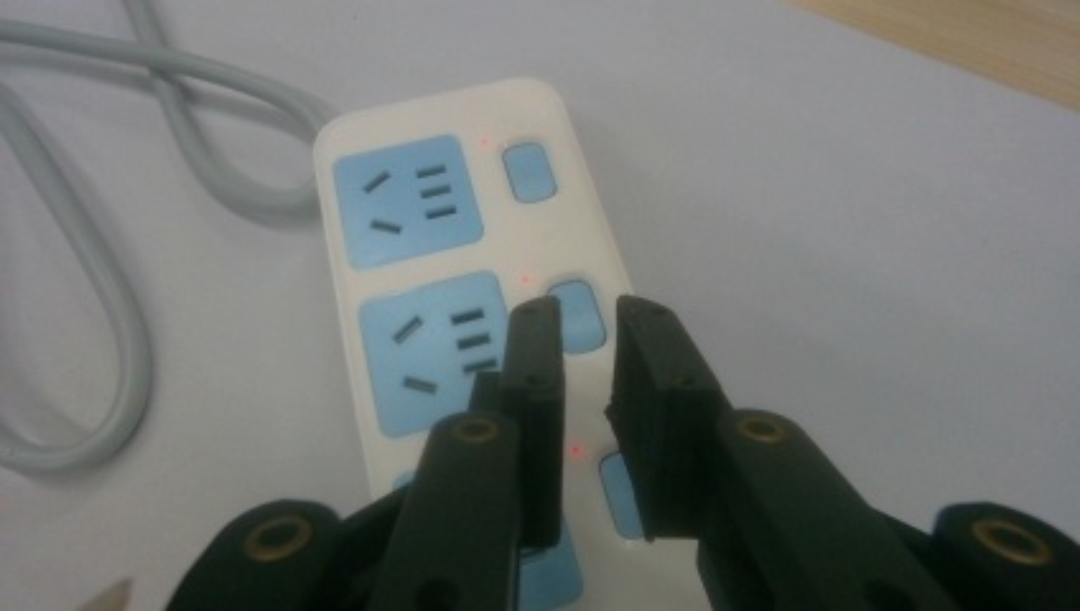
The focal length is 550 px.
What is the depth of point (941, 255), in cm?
17.5
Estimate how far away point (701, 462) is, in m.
0.075
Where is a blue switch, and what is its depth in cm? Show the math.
Location: (525, 164)
Opposite edges: (511, 178), (550, 165)
Size in the image = √((550 − 511)² + (178 − 165)²) = 41 px
True size ≈ 1.1 cm
Distance from the camera = focal length × true size ÷ size in the image = 550 × 1.1 ÷ 41 = 14.8 cm
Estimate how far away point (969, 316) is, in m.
0.168
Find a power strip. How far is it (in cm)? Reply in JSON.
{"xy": [462, 212], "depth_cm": 14.2}
